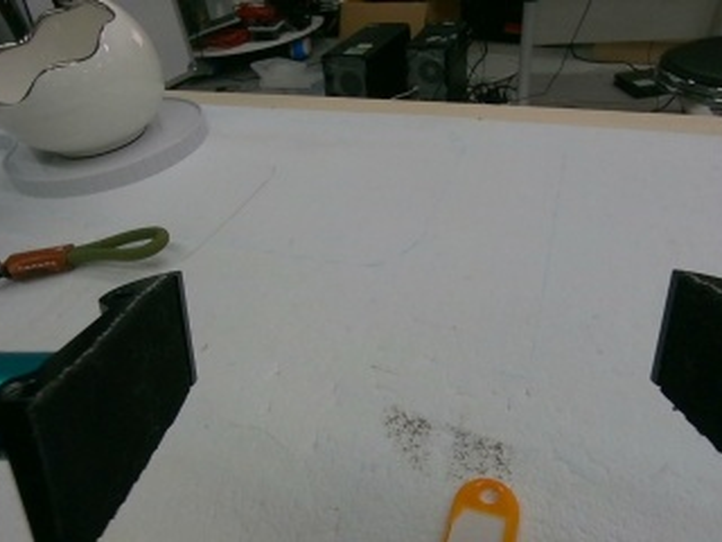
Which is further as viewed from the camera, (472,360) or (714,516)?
(472,360)

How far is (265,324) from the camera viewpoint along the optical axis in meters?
0.25

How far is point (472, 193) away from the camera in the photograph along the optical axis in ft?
1.03

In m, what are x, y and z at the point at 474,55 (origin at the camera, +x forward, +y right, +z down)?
(2.213, 0.519, -0.981)

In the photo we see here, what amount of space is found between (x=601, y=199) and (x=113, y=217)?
322 mm

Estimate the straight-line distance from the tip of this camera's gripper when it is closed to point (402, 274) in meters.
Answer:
0.15

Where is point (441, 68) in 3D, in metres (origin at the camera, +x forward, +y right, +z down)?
(1.629, 0.268, -0.675)

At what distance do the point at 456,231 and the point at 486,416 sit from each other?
0.406ft

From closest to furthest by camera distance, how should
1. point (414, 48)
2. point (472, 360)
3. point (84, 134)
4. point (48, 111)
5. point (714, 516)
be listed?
point (714, 516)
point (472, 360)
point (48, 111)
point (84, 134)
point (414, 48)

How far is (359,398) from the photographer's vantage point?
0.674 ft

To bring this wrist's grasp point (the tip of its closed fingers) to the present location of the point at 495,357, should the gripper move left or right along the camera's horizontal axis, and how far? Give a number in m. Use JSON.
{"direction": "right", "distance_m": 0.048}

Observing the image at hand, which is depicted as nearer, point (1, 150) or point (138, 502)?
point (138, 502)

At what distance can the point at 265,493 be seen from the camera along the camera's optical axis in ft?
0.59

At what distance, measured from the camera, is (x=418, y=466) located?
179 mm

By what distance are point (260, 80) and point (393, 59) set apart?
1.08 m

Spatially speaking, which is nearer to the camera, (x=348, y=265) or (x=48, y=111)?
(x=348, y=265)

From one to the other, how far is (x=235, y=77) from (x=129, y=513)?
2.74 m

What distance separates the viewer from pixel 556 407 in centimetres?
19.1

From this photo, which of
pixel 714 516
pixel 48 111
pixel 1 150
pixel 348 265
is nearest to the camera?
pixel 714 516

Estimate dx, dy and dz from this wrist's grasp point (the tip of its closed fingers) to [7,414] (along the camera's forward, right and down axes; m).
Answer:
(-0.058, -0.050, 0.009)

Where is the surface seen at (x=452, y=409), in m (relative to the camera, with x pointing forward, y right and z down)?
(0.196, 0.037, 0.056)

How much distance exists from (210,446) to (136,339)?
0.454 ft

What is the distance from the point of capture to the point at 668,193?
0.29m

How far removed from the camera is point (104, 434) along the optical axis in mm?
66

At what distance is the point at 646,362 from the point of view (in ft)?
0.66

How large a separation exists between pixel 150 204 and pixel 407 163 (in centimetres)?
18.7

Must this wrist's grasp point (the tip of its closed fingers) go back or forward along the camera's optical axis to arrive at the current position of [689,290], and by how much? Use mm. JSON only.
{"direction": "back", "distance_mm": 33}
